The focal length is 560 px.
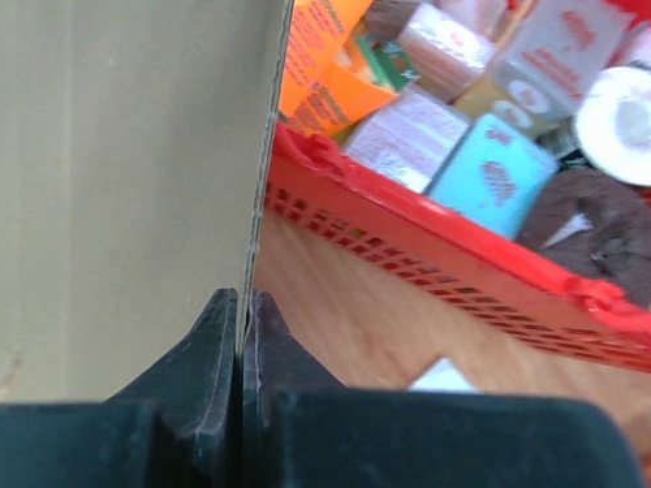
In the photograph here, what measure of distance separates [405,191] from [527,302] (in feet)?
0.409

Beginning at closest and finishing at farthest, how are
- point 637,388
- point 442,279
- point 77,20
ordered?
point 77,20
point 442,279
point 637,388

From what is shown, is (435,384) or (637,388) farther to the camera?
(637,388)

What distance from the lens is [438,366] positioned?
1.695 ft

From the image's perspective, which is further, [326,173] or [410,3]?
[410,3]

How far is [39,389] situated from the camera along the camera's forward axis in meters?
0.325

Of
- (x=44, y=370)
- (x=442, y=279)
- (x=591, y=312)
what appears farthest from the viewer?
(x=442, y=279)

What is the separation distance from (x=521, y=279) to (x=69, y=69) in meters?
0.254

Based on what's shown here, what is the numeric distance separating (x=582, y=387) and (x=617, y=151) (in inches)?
8.49

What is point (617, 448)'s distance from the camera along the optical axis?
0.036m

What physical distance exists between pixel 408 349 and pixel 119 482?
19.66 inches

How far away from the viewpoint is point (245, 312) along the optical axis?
121mm

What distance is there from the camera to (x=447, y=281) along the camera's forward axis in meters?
0.426

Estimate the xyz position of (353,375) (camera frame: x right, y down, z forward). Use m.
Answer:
(0.023, 0.115, 0.502)

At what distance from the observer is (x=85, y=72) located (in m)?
0.259

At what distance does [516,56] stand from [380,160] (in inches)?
4.89

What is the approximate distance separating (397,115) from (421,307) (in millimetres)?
182

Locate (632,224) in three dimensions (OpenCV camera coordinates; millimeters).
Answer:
(214, -14, 431)

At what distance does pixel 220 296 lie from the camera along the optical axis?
5.33 inches

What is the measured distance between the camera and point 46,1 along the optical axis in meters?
0.271

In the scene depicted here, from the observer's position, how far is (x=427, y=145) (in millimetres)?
436

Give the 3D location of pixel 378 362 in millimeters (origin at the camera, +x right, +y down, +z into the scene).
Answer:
(44, 105, 509)

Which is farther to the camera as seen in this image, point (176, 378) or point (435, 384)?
point (435, 384)
